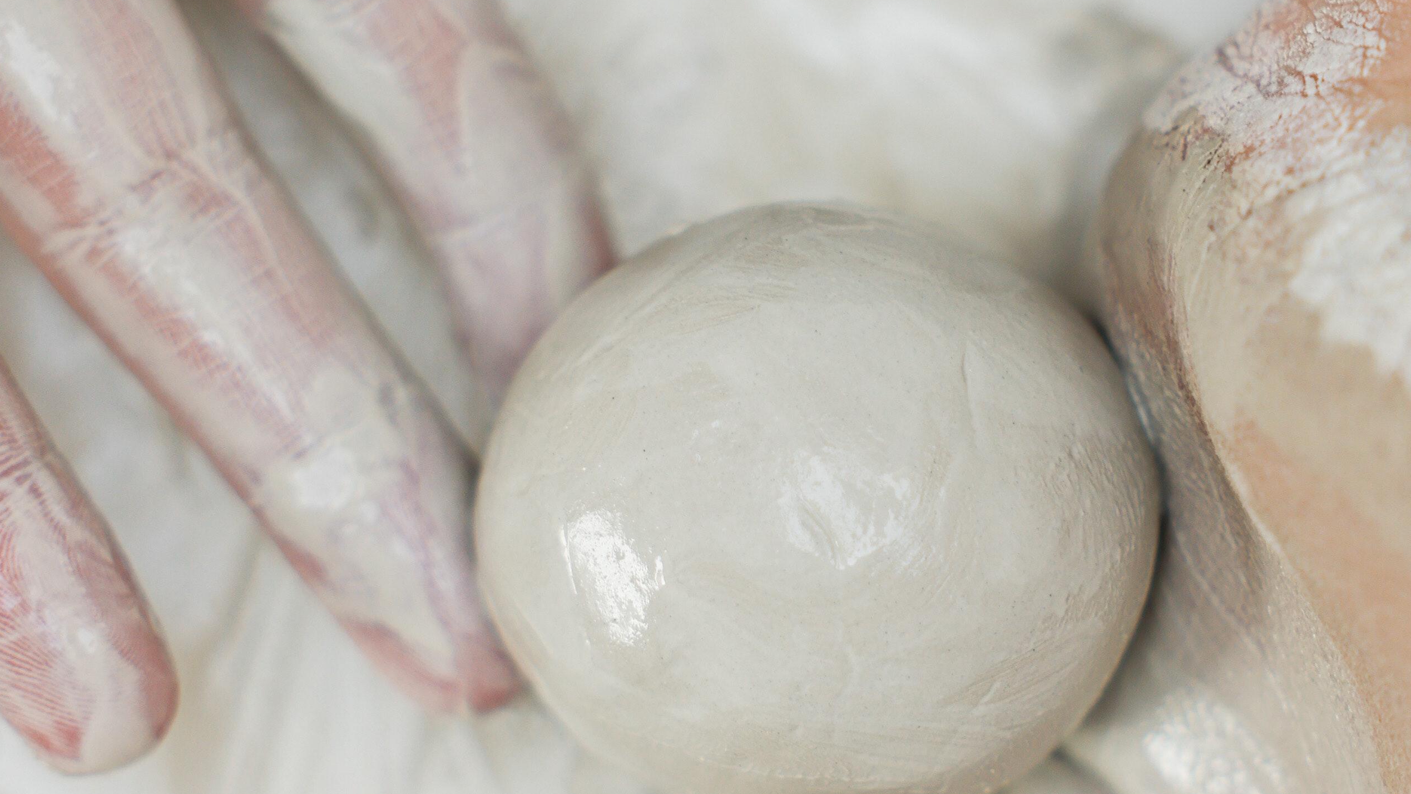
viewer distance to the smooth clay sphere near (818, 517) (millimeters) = 225
